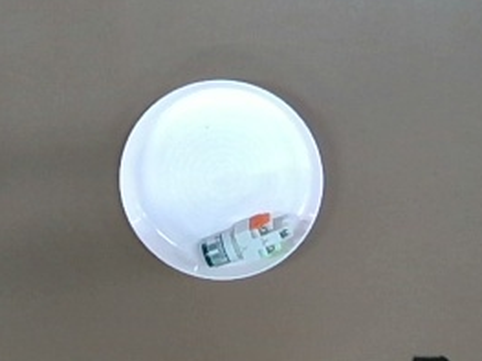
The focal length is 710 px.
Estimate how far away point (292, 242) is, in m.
0.644
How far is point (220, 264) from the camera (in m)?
0.644
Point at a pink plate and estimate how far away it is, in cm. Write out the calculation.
Location: (209, 156)
Edges: (120, 180), (323, 180)
Span in the image = 323 - 120 = 203 px
Physical span: about 18.5 cm
Depth = focal length * physical span / span in the image = 710 * 18.5 / 203 = 64.7 cm
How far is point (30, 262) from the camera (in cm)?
67.4
